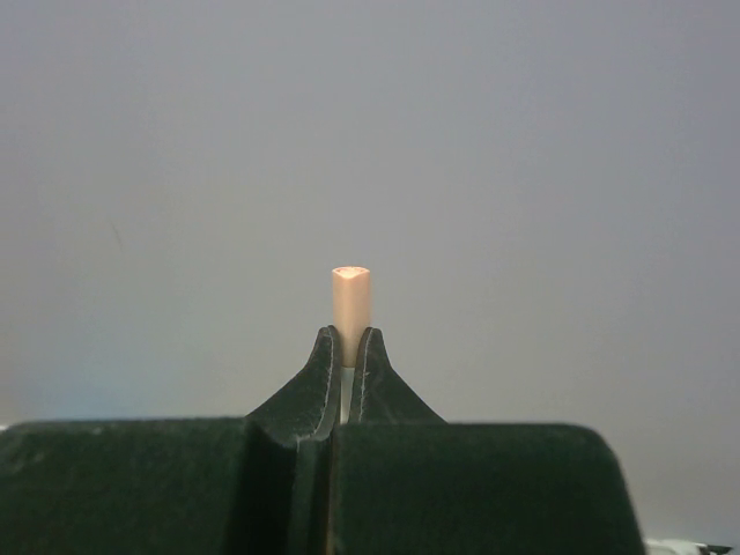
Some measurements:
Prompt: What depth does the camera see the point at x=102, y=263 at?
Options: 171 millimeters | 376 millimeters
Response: 376 millimeters

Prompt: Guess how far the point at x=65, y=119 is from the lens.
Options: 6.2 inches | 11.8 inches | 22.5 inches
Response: 11.8 inches

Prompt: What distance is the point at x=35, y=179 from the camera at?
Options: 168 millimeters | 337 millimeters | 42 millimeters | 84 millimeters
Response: 337 millimeters

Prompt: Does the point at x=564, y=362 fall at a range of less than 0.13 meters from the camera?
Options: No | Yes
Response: No

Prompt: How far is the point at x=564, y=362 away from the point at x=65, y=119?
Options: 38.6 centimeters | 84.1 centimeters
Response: 38.6 centimeters

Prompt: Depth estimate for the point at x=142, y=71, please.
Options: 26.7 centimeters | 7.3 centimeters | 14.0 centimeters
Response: 26.7 centimeters

